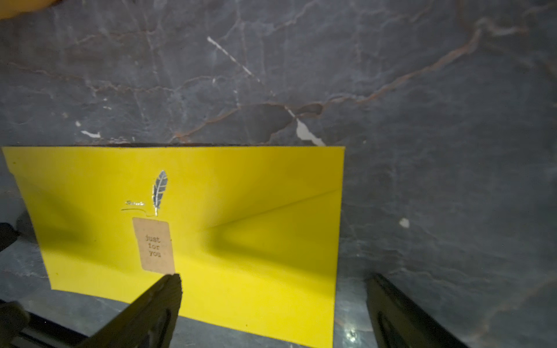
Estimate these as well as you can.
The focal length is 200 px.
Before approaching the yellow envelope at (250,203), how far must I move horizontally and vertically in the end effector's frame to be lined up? 1.2 cm left / 3.0 cm up
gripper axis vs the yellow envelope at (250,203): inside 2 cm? no
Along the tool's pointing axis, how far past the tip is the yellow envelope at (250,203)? approximately 2.0 cm
